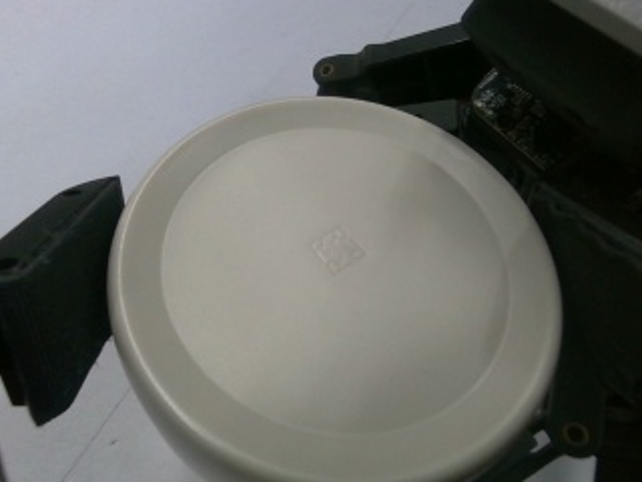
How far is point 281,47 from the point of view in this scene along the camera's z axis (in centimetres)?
33.1

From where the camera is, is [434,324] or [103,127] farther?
[103,127]

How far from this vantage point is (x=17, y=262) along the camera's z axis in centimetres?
6.1

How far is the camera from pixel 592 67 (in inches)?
3.25

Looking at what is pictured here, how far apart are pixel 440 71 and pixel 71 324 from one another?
126 millimetres

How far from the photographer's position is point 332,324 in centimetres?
6.9

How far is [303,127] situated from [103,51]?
293mm

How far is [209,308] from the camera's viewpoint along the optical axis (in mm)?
68

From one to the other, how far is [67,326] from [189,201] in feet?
0.093

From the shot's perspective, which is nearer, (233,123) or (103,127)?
(233,123)

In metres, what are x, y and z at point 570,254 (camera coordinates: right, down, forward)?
(0.042, 0.002, 0.076)

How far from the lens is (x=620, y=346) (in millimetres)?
68

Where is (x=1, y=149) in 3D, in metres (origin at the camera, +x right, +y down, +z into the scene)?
(-0.194, -0.055, 0.252)

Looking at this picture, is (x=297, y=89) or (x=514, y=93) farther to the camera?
(x=297, y=89)

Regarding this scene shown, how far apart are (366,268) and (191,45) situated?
1.010 ft

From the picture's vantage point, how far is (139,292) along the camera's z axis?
0.220 feet

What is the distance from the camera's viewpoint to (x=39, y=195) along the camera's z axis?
0.239m

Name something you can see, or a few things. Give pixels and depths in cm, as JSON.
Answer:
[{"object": "round white lidded container", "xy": [334, 296], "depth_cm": 7.1}]
